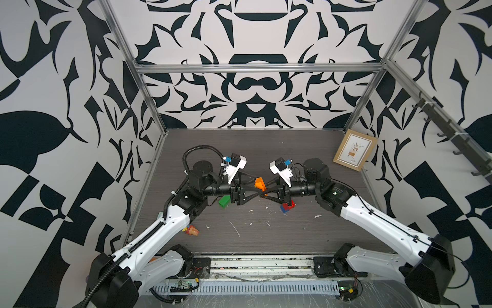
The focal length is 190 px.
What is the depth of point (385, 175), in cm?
94.4
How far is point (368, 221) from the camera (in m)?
0.483
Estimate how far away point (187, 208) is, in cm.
54.1
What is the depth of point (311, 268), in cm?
76.9
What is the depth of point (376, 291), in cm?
71.2
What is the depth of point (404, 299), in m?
0.696
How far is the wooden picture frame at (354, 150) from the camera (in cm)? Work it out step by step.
Endpoints: (348, 166), (361, 133)
True size ≈ 18.7 cm
Size in the image = sqrt((361 - 348)^2 + (166 - 133)^2) = 35 px
Depth = focal length * true size / size in the image = 190 * 18.7 / 35 = 101.5 cm
